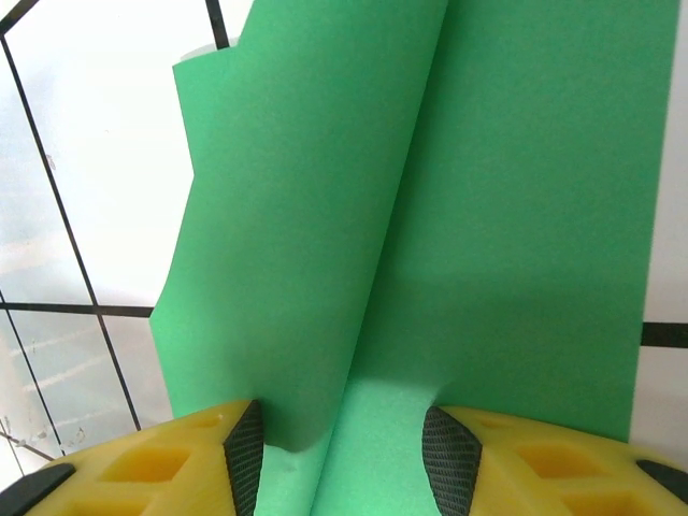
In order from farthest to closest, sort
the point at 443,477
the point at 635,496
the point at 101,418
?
the point at 101,418, the point at 443,477, the point at 635,496

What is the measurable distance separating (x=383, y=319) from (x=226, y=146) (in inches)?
1.80

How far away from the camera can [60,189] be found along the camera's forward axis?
0.13 m

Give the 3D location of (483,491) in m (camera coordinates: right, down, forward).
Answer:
(0.023, 0.037, 0.069)

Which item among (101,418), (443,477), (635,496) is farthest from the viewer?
(101,418)

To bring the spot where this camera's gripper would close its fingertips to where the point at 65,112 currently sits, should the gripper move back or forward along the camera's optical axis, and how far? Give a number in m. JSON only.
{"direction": "forward", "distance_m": 0.026}

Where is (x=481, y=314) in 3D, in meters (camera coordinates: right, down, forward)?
(0.023, 0.009, 0.070)

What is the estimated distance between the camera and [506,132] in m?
0.06

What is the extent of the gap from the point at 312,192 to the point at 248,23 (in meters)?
0.03

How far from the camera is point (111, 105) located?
0.11m

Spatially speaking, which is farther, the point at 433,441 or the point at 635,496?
the point at 433,441

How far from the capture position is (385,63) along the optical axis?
65 millimetres

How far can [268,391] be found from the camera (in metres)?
0.10

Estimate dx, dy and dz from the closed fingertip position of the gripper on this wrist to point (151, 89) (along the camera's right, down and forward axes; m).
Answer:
(-0.046, -0.074, 0.004)

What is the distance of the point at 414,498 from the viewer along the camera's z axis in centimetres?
9.0

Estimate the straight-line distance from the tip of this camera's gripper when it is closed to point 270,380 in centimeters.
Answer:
2.0

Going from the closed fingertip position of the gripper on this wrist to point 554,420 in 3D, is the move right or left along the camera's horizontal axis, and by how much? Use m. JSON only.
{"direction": "right", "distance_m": 0.033}

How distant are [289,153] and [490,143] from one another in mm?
34

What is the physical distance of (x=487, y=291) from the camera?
6.8 centimetres

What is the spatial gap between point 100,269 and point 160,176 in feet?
0.17

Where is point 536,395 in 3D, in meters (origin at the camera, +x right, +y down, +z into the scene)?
(0.032, 0.022, 0.070)

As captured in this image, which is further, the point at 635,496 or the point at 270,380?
the point at 270,380

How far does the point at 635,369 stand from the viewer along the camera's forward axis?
0.200 feet

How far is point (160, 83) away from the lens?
0.311 ft

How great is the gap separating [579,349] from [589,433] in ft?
0.05
